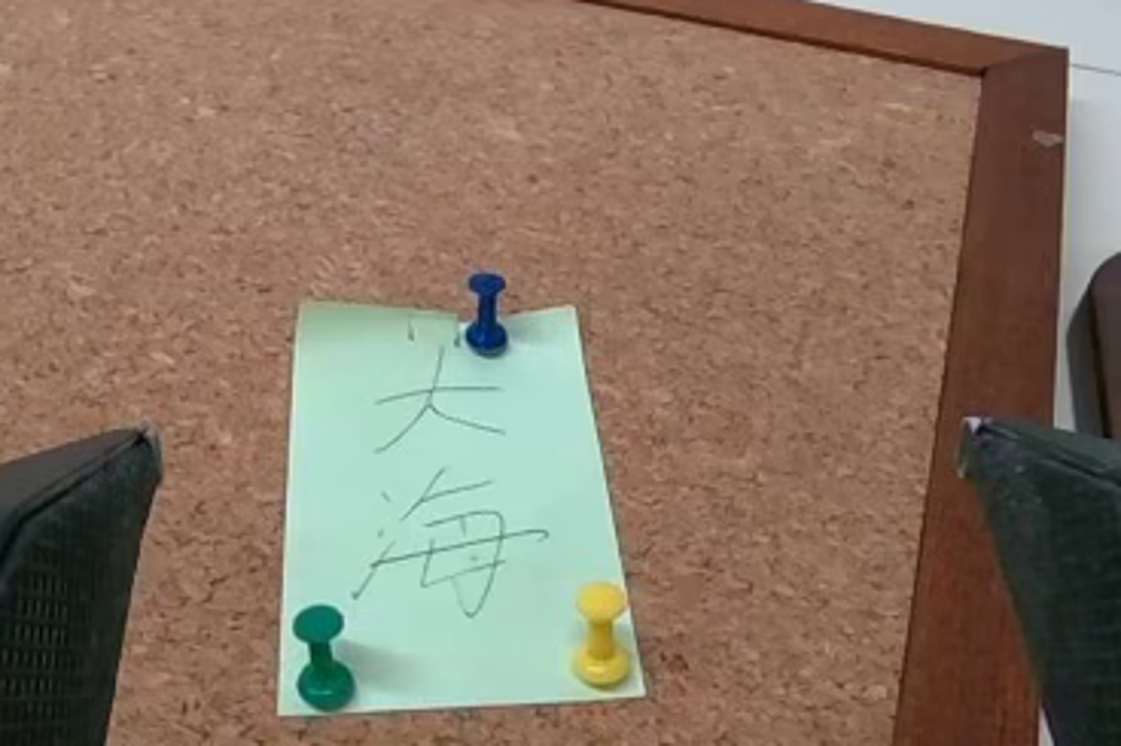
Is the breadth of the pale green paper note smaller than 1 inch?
no
